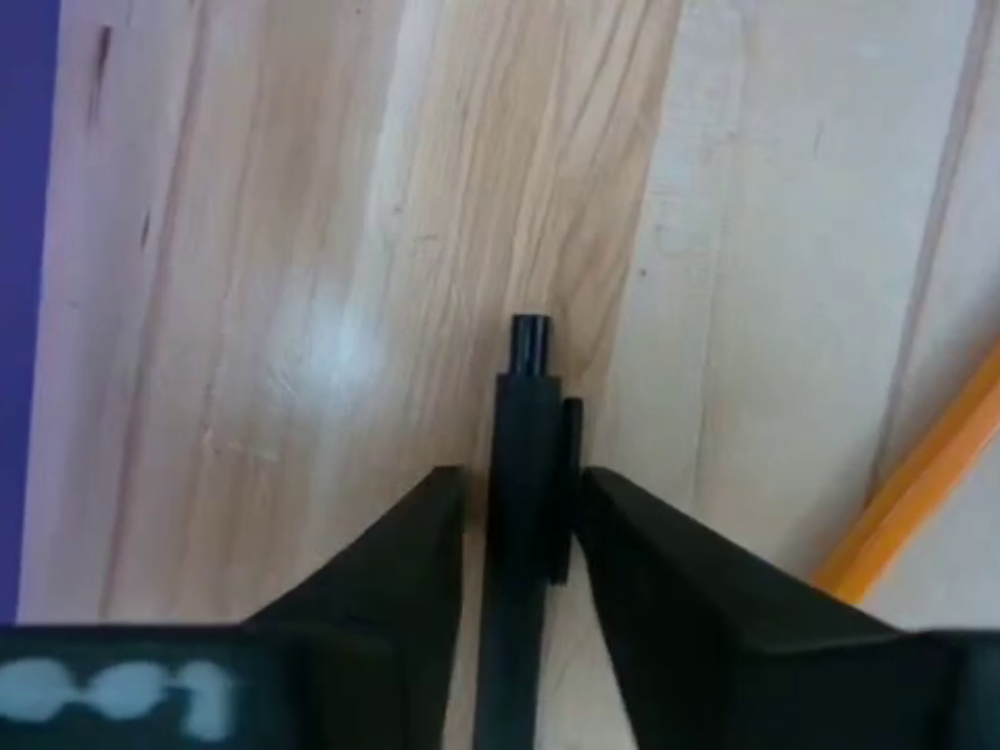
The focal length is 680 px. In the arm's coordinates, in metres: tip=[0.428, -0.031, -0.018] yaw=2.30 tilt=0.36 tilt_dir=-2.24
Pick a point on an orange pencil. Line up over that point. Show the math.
Orange pencil: pixel (986, 407)
Where the gripper would land: (531, 498)
Gap right in the image ≈ 0.059 m
Gap up in the image ≈ 0.015 m
Image right, in the arm's axes = (cos(yaw), sin(yaw)) = (cos(2.30), sin(2.30)) = (-0.666, 0.746)
Image up, in the arm's axes = (-sin(yaw), cos(yaw)) = (-0.746, -0.666)
Move = gap right · image right + gap up · image up = 0.059 · (-0.666, 0.746) + 0.015 · (-0.746, -0.666) = (-0.050, 0.034) m
New position = tip + move = (0.428, -0.031) + (-0.050, 0.034) = (0.378, 0.003) m
Length of the move = √((-0.050)² + 0.034²) = 0.060 m
Lined up before the move (within 0.02 m)? 0.060 ≥ 0.02, so no
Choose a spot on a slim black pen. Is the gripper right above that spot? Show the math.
Slim black pen: pixel (526, 451)
Where the gripper would land: (531, 498)
Gap right in the image ≈ -0.002 m
Gap up in the image ≈ 0.010 m
Image right, in the arm's axes = (cos(yaw), sin(yaw)) = (cos(2.30), sin(2.30)) = (-0.666, 0.746)
Image up, in the arm's axes = (-sin(yaw), cos(yaw)) = (-0.746, -0.666)
Move = gap right · image right + gap up · image up = -0.002 · (-0.666, 0.746) + 0.010 · (-0.746, -0.666) = (-0.006, -0.008) m
New position = tip + move = (0.428, -0.031) + (-0.006, -0.008) = (0.422, -0.039) m
Length of the move = √((-0.006)² + (-0.008)²) = 0.010 m
Lined up (within 0.02 m)? 0.010 < 0.02, so yes
